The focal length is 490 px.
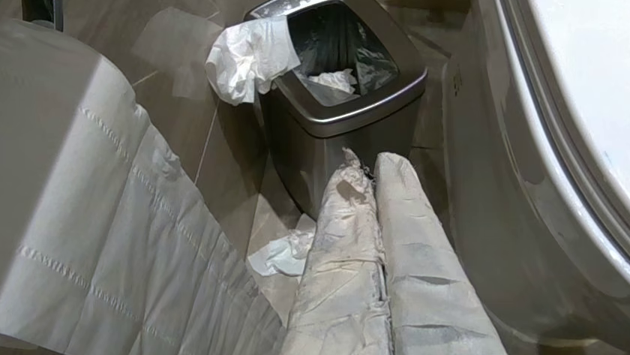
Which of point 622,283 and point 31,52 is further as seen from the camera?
point 622,283

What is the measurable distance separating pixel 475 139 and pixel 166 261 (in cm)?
60.8

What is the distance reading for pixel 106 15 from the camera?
35.0 cm

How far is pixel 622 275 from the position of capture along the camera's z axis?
32.7 cm

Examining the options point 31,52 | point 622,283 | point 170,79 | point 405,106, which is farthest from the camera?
point 405,106

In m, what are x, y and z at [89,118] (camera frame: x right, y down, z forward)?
(-0.078, -0.020, 0.171)

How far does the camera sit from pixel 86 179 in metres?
0.17

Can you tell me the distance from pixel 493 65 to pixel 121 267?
41.6 cm

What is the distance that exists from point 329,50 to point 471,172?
0.29 m

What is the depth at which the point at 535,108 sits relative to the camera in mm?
408

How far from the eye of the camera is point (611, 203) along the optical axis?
333 millimetres

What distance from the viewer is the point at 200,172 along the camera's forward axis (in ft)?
1.88

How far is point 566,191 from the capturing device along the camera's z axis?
36.4cm

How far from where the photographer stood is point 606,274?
1.126 ft

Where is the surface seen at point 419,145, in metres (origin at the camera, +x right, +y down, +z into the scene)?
(0.195, -0.058, 0.907)

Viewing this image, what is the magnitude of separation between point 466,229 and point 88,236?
667 mm

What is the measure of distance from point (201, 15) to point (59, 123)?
409 millimetres

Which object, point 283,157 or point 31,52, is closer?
point 31,52

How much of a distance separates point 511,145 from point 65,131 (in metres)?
0.39

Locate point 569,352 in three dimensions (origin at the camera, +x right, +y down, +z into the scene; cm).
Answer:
(36.7, 25.2, 67.7)

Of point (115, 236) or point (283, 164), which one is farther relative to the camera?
point (283, 164)

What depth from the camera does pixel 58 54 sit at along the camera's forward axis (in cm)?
17.0

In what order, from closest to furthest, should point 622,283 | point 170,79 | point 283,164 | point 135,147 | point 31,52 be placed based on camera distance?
point 31,52
point 135,147
point 622,283
point 170,79
point 283,164
